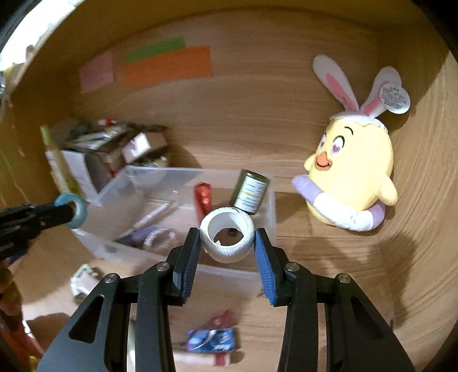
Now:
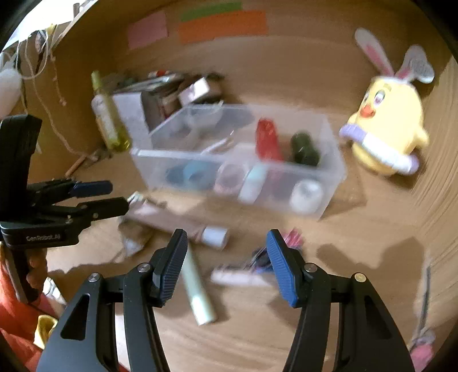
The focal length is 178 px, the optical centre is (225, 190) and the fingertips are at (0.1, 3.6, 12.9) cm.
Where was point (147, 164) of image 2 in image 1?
[90, 239]
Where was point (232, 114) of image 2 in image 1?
[171, 175]
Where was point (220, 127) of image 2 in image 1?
[164, 185]
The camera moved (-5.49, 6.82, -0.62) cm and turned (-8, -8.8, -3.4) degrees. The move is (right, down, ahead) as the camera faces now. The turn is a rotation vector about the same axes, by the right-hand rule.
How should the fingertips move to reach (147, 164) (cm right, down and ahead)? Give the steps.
Match in image 1: (90, 239)
Lens distortion: too large to triangulate
Depth by eye ~ 22.2 cm
Right of the camera ~ -10.6 cm
Down from the camera ~ -3.4 cm
Offset = (right, down, depth) - fingertips = (-10.6, -3.4, 22.2) - (0.1, 3.6, 12.9) = (-10.7, -7.0, 9.3) cm
Between the fingers? no
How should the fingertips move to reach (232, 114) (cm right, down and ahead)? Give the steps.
Match in image 1: (171, 175)
Lens distortion: too large to triangulate
Depth by eye ~ 29.5 cm
Right of the camera ~ 1.1 cm
Down from the camera ~ -13.5 cm
Offset = (right, down, depth) - fingertips = (1.1, -13.5, 29.5) - (0.1, 3.6, 12.9) = (1.0, -17.1, 16.6) cm
Between the fingers? no
